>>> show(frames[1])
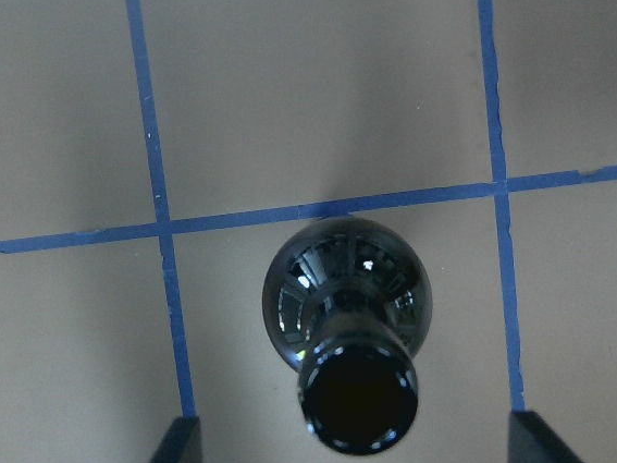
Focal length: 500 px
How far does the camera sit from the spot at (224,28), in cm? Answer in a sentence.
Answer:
The spot at (224,28) lies at roughly 35.3 cm from the camera.
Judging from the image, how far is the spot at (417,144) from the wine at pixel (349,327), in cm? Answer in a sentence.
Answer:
A string stretched from the spot at (417,144) to the wine at pixel (349,327) would measure 25.1 cm.
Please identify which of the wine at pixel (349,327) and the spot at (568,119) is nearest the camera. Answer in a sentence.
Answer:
Measured from the camera, the closer of the wine at pixel (349,327) and the spot at (568,119) is the wine at pixel (349,327).
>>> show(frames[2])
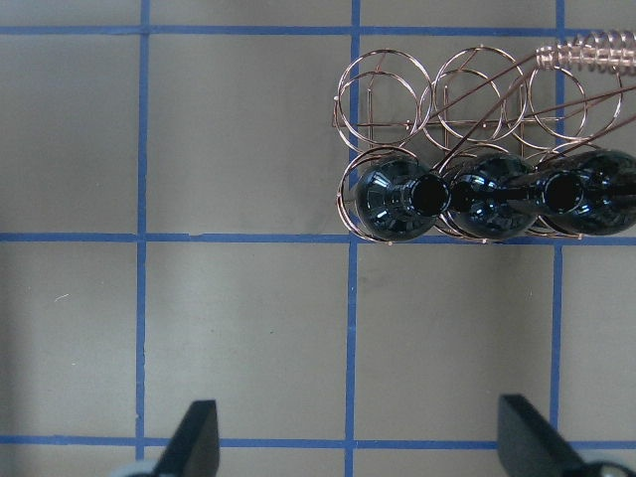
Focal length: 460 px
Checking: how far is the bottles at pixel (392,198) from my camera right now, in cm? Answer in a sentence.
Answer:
By my estimate, the bottles at pixel (392,198) are 34.5 cm from the camera.
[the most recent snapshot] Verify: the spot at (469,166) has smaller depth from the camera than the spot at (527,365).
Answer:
yes
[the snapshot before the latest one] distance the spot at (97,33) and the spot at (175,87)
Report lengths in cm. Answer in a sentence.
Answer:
The distance of the spot at (97,33) from the spot at (175,87) is about 6.7 cm.
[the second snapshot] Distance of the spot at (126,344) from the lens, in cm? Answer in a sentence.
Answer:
The spot at (126,344) sits 53.4 cm from the camera.
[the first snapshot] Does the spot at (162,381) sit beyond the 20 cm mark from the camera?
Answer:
yes
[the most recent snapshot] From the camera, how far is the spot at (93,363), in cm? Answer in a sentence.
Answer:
In camera coordinates, the spot at (93,363) has a depth of 53.5 cm.
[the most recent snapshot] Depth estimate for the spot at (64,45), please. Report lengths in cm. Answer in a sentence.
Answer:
The spot at (64,45) lies at roughly 52.6 cm from the camera.
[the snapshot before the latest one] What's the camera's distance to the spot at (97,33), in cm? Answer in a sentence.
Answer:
The spot at (97,33) appears at a camera distance of 35.8 cm.
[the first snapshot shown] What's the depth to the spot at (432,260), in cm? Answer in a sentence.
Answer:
The scene depth at the spot at (432,260) is 35.6 cm.
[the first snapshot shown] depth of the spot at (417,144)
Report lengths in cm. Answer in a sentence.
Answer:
The camera sees the spot at (417,144) at a depth of 35.1 cm.
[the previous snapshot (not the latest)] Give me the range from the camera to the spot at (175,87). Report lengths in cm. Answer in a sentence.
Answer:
Measured from the camera, the spot at (175,87) is 35.8 cm away.
